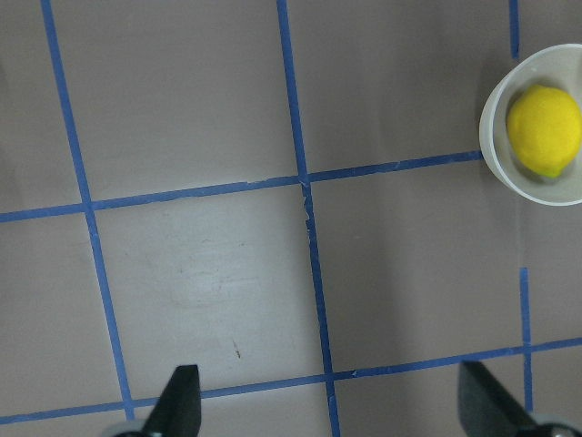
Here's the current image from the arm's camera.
Depth estimate for point (457,141), please. I need it in centimeters.
46.4 centimetres

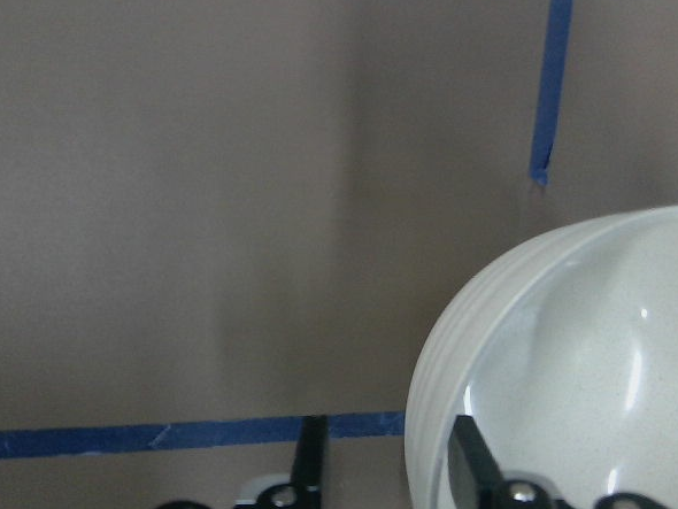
Depth estimate for point (138,245), please. I need it in centimeters.
17.8 centimetres

